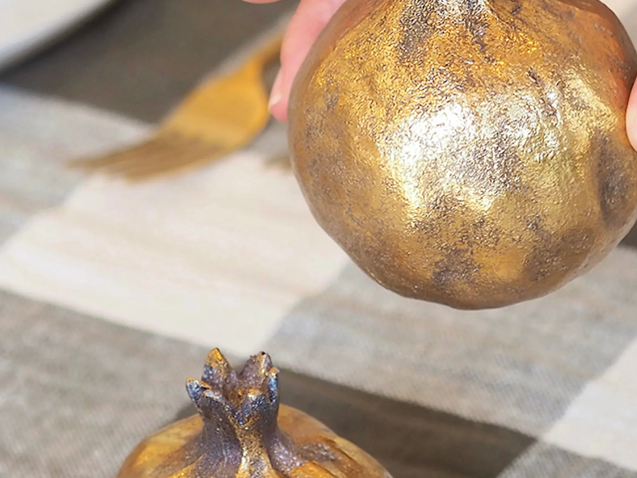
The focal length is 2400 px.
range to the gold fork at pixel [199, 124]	73.6 cm
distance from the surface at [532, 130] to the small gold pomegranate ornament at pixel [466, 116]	1.4 cm
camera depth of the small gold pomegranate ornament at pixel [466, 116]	50.7 cm
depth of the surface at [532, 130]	50.9 cm
